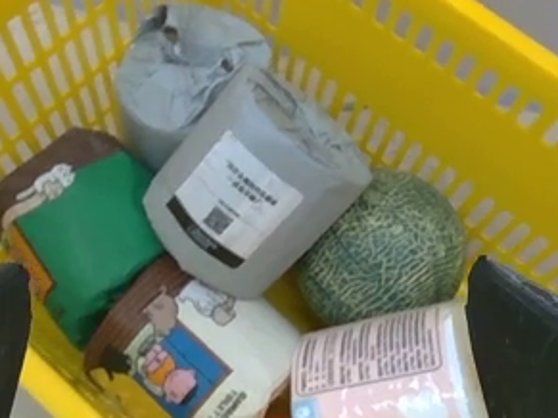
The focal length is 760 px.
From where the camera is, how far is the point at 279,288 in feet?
1.88

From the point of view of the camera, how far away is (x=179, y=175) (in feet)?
1.55

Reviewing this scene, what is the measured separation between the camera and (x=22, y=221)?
49.0 cm

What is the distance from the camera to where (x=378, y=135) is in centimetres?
57.3

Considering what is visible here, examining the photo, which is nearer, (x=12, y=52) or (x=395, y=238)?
(x=12, y=52)

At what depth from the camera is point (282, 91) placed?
48.0 cm

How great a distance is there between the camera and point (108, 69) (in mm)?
542

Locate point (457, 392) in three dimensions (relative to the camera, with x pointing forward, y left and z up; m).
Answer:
(0.420, -0.097, -0.100)

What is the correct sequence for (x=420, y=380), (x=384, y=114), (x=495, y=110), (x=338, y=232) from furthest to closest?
1. (x=384, y=114)
2. (x=338, y=232)
3. (x=495, y=110)
4. (x=420, y=380)

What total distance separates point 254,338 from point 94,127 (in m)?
0.21

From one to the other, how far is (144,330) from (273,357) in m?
0.08

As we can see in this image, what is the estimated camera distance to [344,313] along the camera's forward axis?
1.678 ft

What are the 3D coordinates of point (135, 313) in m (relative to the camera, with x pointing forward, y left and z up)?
(0.470, 0.090, -0.065)

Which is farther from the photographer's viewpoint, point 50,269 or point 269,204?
point 50,269

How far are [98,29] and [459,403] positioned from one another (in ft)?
1.08

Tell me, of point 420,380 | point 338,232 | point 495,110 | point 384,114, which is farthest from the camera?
point 384,114

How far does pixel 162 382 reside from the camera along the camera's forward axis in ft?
1.50

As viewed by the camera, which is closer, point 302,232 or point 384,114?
point 302,232

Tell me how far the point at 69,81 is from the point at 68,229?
0.10m

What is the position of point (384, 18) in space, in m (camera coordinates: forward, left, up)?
(0.492, -0.069, 0.125)

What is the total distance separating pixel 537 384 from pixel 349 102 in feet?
1.50

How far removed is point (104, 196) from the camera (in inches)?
19.76

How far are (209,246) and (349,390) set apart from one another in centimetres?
12.0
